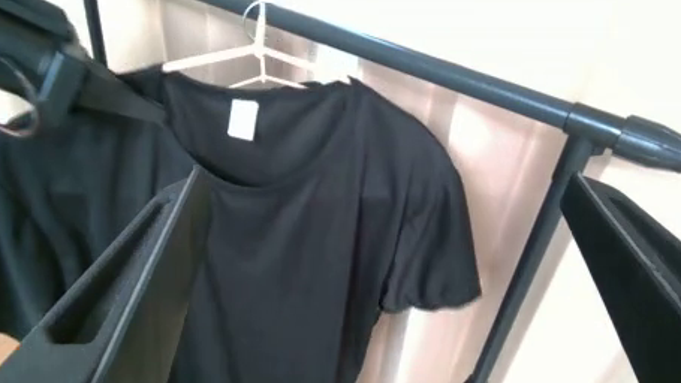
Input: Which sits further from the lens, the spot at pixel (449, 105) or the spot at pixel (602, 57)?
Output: The spot at pixel (449, 105)
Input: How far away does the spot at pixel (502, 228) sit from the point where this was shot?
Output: 667mm
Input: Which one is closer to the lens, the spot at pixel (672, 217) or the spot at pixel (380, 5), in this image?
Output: The spot at pixel (672, 217)
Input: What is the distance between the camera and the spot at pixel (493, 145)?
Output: 611mm
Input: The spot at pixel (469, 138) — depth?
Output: 627mm
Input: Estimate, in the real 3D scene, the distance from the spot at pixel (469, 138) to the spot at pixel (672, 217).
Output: 251mm
